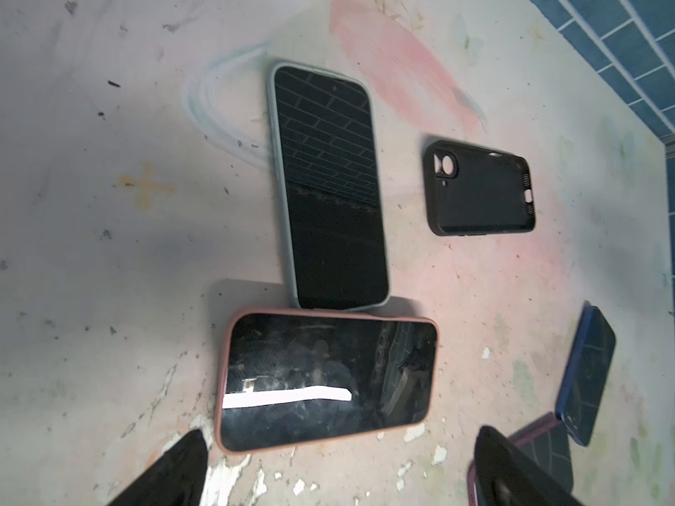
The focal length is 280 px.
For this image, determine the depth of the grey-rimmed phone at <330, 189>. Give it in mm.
189 mm
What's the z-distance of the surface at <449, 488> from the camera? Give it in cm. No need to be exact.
22 cm
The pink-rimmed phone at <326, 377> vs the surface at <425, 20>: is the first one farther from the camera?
nope
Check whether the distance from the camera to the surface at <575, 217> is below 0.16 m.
nope
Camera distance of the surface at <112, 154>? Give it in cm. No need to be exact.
15 cm
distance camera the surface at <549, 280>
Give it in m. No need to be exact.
0.32 m
